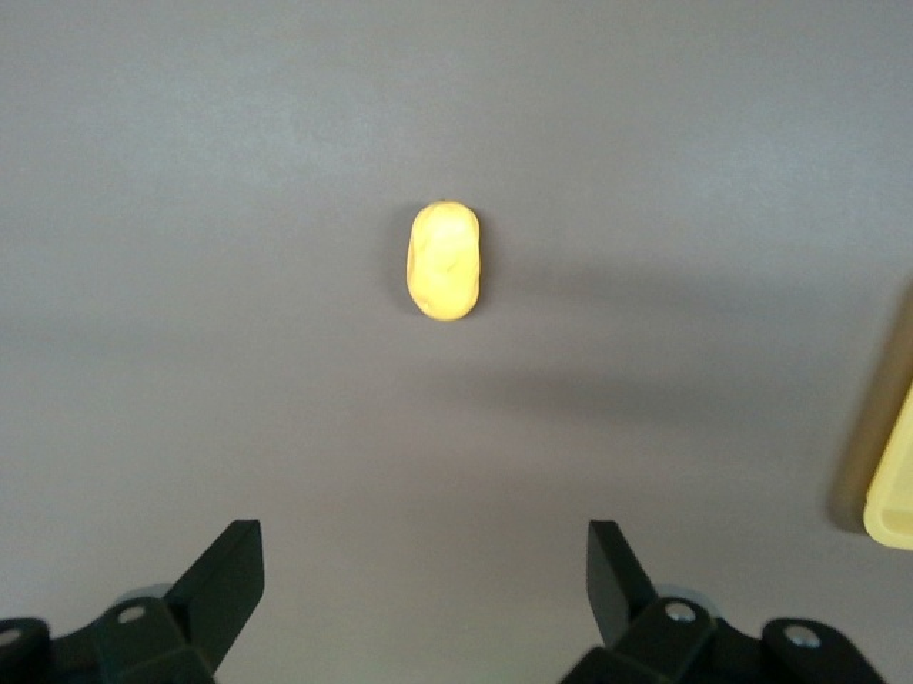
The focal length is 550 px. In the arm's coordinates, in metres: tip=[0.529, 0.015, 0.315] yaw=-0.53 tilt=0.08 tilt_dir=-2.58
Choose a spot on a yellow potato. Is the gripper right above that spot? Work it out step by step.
Yellow potato: pixel (442, 262)
Where the gripper would land: (463, 359)
Error right in the image ~ -0.011 m
Error up in the image ~ 0.084 m
Image right, in the arm's axes = (cos(yaw), sin(yaw)) = (cos(-0.53), sin(-0.53)) = (0.863, -0.506)
Image up, in the arm's axes = (-sin(yaw), cos(yaw)) = (0.506, 0.863)
Move = error right * image right + error up * image up = -0.011 * (0.863, -0.506) + 0.084 * (0.506, 0.863) = (0.033, 0.078) m
New position = tip + move = (0.529, 0.015) + (0.033, 0.078) = (0.562, 0.093) m
Distance to move = sqrt(0.033**2 + 0.078**2) = 0.085 m
Lined up (within 0.02 m)? 0.085 >= 0.02, so no
